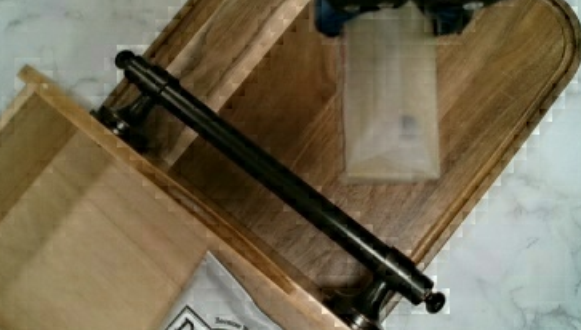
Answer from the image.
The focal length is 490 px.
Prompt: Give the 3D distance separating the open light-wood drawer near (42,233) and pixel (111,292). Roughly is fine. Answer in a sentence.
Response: The distance is about 0.08 metres.

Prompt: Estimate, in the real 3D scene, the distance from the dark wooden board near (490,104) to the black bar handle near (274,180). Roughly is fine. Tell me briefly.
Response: approx 0.21 metres

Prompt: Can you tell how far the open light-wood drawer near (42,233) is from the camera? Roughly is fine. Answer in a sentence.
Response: The camera is 0.43 metres from the open light-wood drawer near (42,233).

